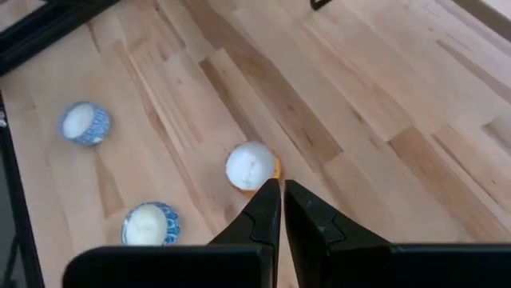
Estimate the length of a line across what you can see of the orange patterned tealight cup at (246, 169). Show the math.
True size ≈ 5.9 cm
Edge pixels: (229, 179), (276, 154)
Apparent size = √((276 − 229)² + (179 − 154)²) = 53 px
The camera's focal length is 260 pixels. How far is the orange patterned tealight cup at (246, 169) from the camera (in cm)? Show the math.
Depth = focal length × true size / apparent size = 260 × 5.9 / 53 = 28.9 cm
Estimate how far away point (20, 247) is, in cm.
34.1
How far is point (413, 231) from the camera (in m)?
0.267
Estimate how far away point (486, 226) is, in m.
0.256
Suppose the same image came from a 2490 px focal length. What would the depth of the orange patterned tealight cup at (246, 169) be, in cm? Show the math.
Depth = focal length × true size / apparent size = 2490 × 5.9 / 53 = 277.2 cm
